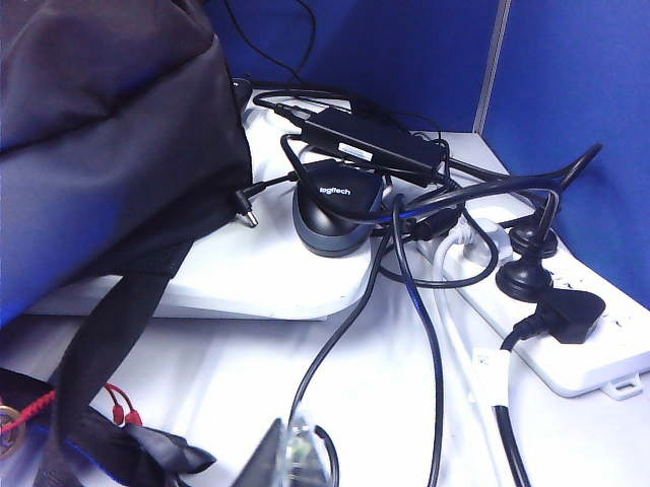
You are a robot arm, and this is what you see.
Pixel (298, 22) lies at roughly 25 in from the camera.
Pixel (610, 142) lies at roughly 15 in from the camera.
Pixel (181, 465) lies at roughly 8 in from the camera.
